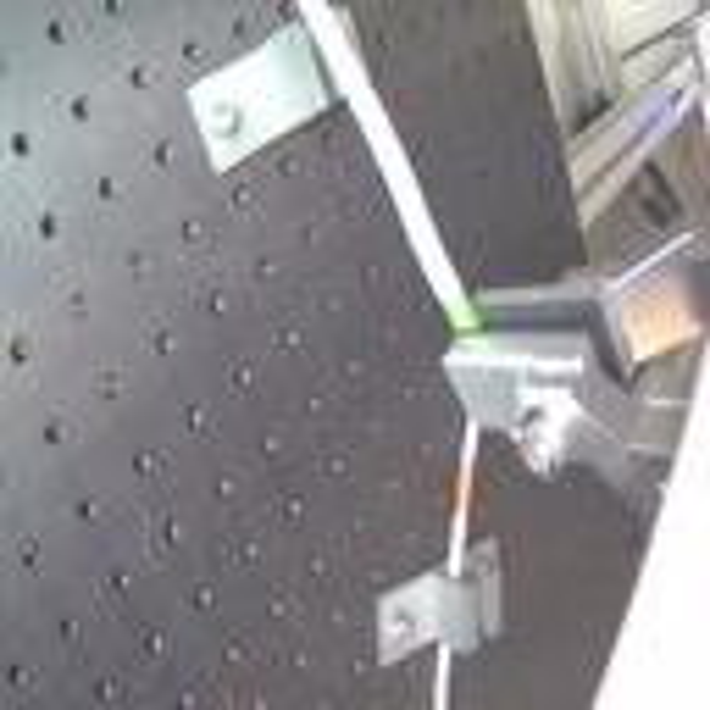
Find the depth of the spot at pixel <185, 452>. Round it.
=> About 22 centimeters
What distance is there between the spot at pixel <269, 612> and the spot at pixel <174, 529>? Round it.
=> About 5 centimeters
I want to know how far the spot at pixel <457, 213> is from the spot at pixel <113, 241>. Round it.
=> About 18 centimeters
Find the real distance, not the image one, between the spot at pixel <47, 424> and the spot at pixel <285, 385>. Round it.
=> About 10 centimeters
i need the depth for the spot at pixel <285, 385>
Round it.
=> About 25 centimeters
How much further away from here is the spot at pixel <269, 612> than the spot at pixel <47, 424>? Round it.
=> About 5 centimeters
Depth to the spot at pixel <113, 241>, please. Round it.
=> About 20 centimeters
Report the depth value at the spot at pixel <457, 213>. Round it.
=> About 31 centimeters
